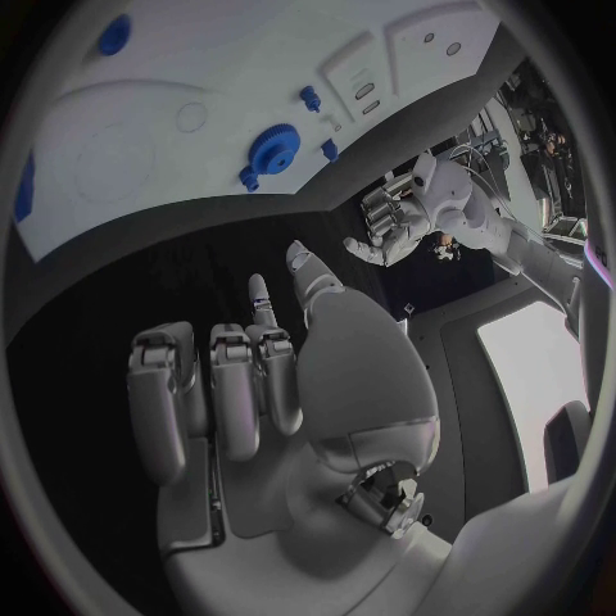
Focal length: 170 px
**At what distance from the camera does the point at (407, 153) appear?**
roughly 400 millimeters

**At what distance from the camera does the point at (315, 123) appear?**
roughly 159 millimeters

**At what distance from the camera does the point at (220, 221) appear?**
roughly 257 millimeters

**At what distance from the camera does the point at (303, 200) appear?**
roughly 420 millimeters

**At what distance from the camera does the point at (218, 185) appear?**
roughly 170 millimeters

